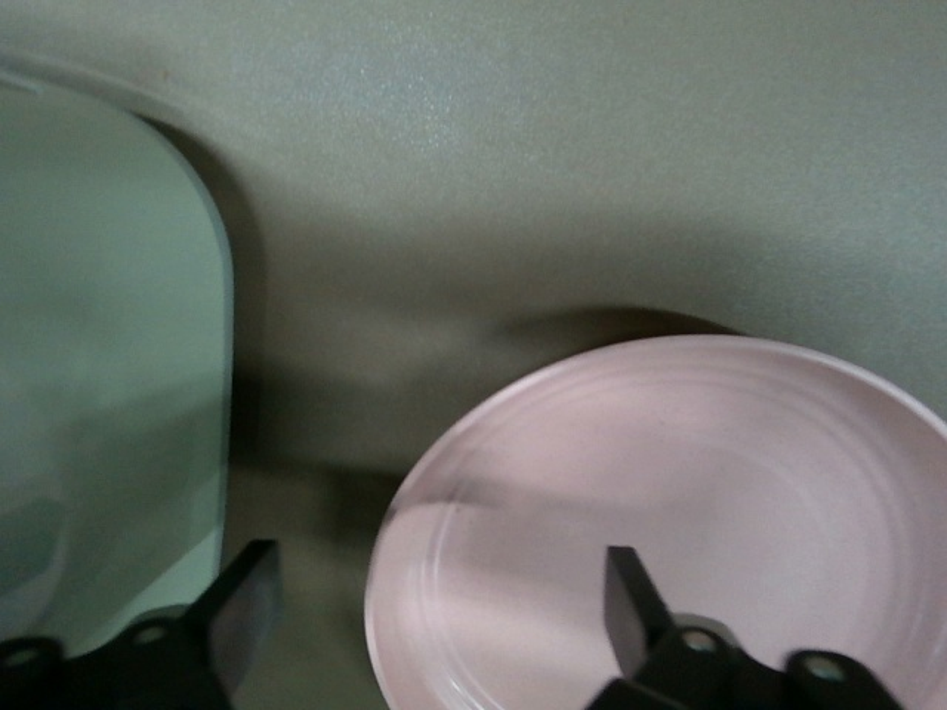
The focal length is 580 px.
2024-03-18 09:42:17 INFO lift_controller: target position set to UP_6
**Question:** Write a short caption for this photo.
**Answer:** Tableware below a robot gripper

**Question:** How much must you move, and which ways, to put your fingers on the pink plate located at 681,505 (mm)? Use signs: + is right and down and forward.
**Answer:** [78, -12, 27]

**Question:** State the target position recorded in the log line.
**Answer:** The target position is UP_6.

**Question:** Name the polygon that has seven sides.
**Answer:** A heptagon

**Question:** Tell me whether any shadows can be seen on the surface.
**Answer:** Yes, there are shadows on the surface.

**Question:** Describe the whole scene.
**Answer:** A round pink plate and a pale green object with a rounded corner lie on a plain greyish-beige surface. The two black fingers of a gripper reach in from the bottom edge, and soft shadows fall across the surface.

